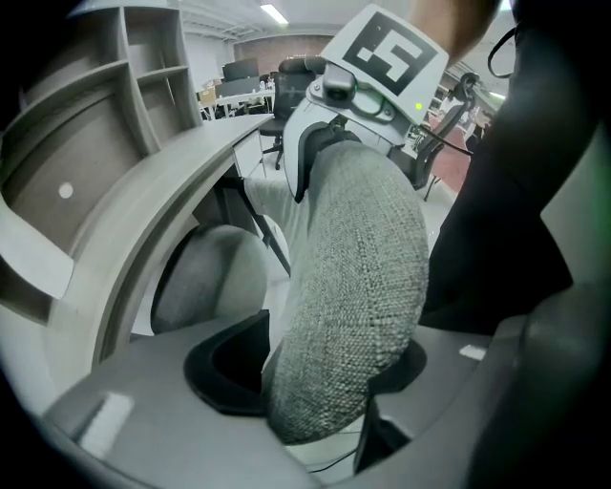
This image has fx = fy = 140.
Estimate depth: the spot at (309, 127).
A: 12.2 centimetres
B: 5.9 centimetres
A: 12.2 centimetres
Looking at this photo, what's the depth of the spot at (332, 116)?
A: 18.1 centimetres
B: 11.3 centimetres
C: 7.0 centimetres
B: 11.3 centimetres
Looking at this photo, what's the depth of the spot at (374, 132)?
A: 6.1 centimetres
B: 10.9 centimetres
B: 10.9 centimetres
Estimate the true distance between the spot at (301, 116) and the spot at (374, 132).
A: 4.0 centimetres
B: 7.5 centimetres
B: 7.5 centimetres
